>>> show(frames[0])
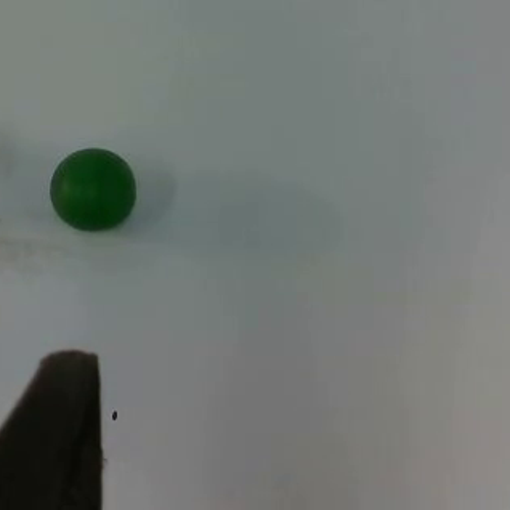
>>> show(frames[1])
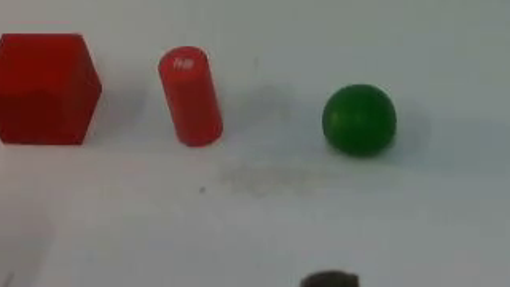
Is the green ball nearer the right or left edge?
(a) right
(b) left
(a) right
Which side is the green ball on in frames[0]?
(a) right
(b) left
(b) left
